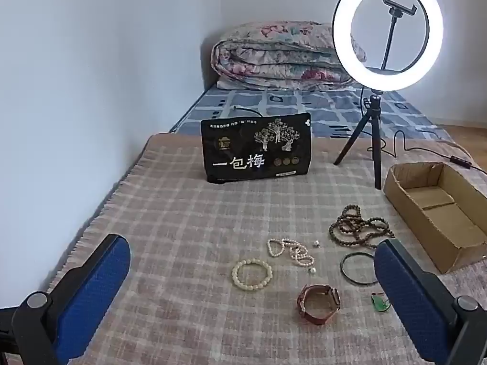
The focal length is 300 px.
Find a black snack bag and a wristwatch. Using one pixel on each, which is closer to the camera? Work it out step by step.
Black snack bag: at (242, 147), depth ≈ 62.4 cm
Wristwatch: at (313, 290), depth ≈ 37.4 cm
Depths: 37.4 < 62.4
Answer: wristwatch
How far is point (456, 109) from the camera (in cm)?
181.4
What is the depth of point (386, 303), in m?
0.348
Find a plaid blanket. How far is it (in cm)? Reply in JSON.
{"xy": [183, 341], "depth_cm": 31.2}
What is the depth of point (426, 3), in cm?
45.9
